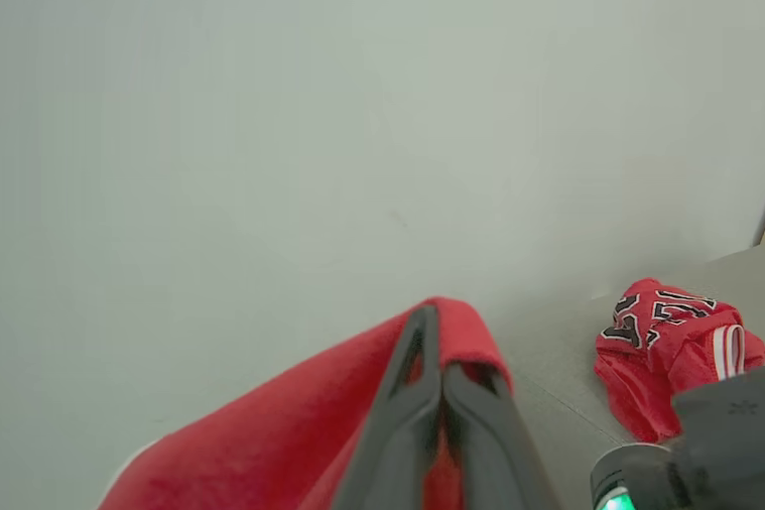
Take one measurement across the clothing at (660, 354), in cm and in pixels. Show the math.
Actual span ≈ 15.7 cm
Edge pixels: (609, 397), (723, 302)
Span in the image = √((723 − 609)² + (397 − 302)²) = 148 px
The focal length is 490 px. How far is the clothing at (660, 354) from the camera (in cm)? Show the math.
Depth = focal length × actual span ÷ span in the image = 490 × 15.7 ÷ 148 = 52.0 cm
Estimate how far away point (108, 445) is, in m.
0.610
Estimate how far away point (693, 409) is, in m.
0.124
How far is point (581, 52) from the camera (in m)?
0.840
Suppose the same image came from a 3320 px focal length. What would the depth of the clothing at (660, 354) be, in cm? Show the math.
Depth = focal length × actual span ÷ span in the image = 3320 × 15.7 ÷ 148 = 352.2 cm
